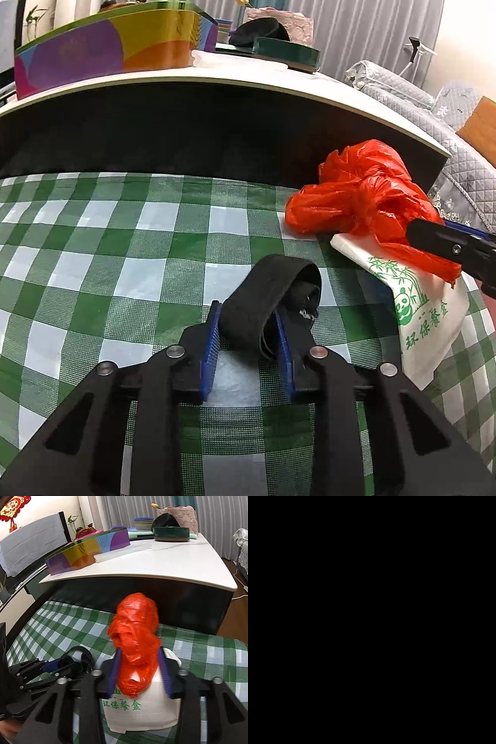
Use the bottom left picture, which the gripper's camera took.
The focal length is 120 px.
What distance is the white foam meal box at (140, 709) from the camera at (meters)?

0.098 meters

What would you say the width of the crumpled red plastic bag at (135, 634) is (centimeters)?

5.0 centimeters

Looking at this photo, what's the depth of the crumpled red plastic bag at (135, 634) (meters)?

0.120 meters

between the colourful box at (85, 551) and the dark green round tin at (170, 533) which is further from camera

The dark green round tin

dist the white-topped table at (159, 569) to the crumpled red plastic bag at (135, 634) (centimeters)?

10.7 centimeters

